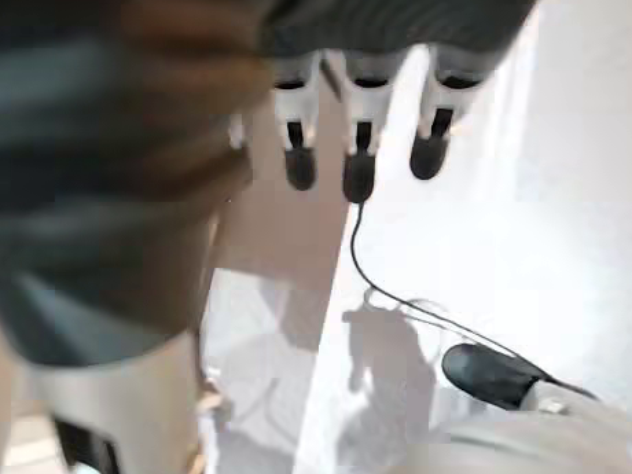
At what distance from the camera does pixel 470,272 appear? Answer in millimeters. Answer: ~614 mm.
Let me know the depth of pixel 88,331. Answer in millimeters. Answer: ~63 mm.
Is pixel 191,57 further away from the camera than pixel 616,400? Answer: No.
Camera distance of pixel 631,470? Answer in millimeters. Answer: ~190 mm.
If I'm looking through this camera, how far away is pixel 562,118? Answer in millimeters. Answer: ~623 mm.
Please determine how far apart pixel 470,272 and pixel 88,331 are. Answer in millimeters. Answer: ~606 mm.
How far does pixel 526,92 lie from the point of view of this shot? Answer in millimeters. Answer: ~642 mm.
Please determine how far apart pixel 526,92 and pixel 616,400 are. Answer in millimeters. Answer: ~423 mm.
